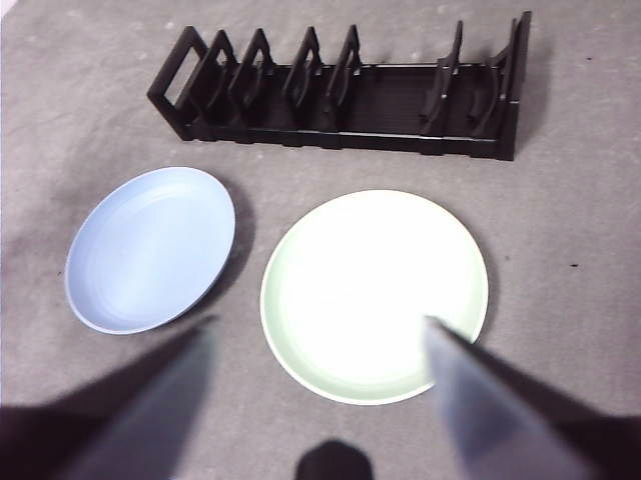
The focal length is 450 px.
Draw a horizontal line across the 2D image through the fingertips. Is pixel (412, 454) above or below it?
below

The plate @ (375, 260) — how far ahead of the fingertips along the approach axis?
28.1cm

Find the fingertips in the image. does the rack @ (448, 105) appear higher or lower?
higher

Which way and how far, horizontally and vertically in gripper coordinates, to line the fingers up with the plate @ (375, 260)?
right by 4.6cm; down by 10.4cm

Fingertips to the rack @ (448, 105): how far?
41.1cm

